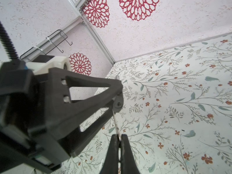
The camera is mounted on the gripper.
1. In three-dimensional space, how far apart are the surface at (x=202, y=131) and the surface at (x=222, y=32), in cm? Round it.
I get 42 centimeters.
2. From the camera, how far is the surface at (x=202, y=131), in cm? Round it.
About 23 centimeters.
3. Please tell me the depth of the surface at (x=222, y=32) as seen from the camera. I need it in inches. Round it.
I'd say 15 inches.
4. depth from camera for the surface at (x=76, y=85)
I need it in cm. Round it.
About 11 centimeters from the camera.
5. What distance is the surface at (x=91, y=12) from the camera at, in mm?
Around 619 millimeters.
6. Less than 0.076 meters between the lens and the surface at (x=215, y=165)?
no
